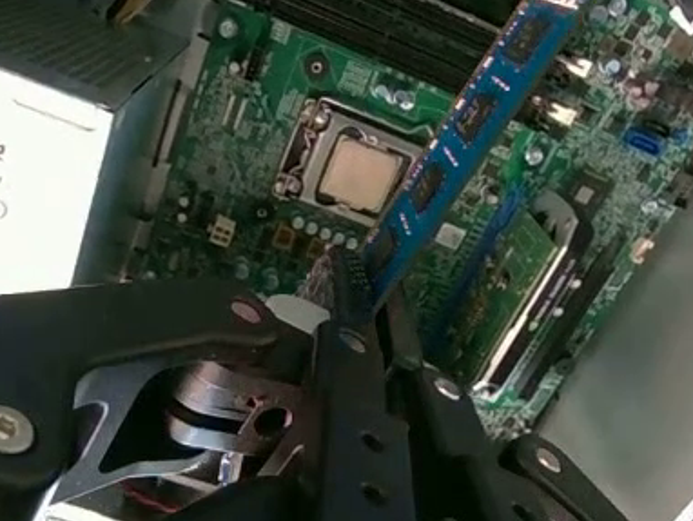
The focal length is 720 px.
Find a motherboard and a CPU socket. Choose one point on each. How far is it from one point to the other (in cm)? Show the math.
Motherboard: at (340, 60), depth ≈ 32.8 cm
CPU socket: at (345, 166), depth ≈ 34.6 cm
Gap across the image ≈ 4.4 cm
Depth gap = 34.6 - 32.8 = 1.8 cm
Straight-line distance = √(gap across the image² + depth gap²) = √(4.4² + 1.8²) = 4.8 cm
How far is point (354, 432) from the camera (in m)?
0.097
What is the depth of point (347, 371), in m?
0.117
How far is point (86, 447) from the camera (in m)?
0.095
